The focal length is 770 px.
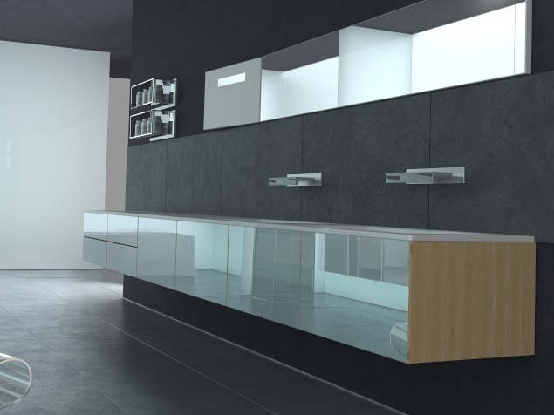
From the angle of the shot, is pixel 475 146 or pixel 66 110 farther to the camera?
pixel 66 110

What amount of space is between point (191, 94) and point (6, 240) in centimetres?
619

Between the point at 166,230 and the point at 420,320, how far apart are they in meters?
3.03

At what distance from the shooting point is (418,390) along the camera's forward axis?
4526 millimetres

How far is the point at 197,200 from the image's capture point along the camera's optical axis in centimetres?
739

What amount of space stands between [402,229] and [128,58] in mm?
10345

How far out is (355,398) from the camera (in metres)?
4.94

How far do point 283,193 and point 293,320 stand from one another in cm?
177

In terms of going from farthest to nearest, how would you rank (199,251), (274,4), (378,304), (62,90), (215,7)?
(62,90) > (215,7) > (274,4) > (199,251) > (378,304)

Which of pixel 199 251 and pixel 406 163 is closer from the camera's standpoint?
pixel 406 163

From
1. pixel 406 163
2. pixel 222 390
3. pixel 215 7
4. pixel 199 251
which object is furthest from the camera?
pixel 215 7

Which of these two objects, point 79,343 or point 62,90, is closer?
point 79,343

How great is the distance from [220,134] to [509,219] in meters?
3.55

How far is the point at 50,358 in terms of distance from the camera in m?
5.71

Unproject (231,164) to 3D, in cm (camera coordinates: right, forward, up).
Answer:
(-40, 674, 38)

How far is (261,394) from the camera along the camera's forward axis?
493cm

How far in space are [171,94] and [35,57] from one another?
18.4ft

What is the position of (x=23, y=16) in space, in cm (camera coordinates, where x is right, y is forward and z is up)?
(-361, 1068, 273)

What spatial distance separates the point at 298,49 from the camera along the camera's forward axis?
18.7 ft

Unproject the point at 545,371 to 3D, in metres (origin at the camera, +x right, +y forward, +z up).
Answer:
(1.24, 3.73, -0.76)

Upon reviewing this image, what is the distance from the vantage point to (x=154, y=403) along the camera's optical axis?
460 centimetres

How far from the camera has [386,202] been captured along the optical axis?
479cm

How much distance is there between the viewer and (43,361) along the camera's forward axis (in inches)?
221
